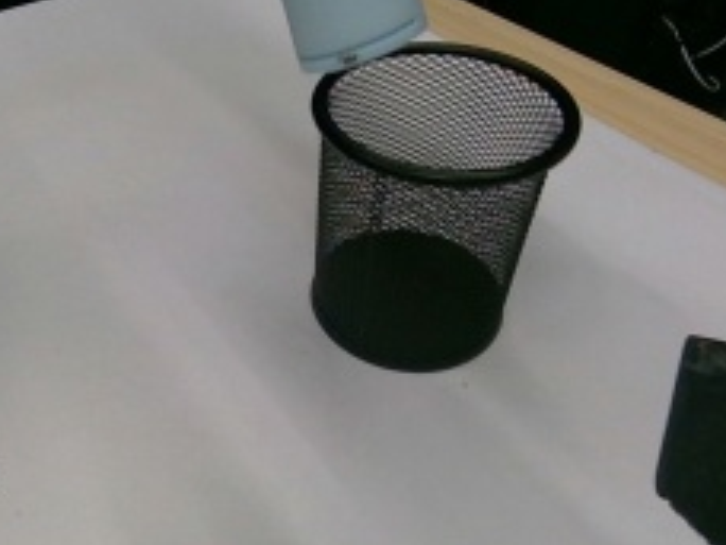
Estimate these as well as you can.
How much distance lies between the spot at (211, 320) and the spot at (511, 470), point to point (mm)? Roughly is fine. 134
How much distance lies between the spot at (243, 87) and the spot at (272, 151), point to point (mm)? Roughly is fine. 74
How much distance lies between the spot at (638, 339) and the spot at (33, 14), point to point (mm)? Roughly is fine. 467
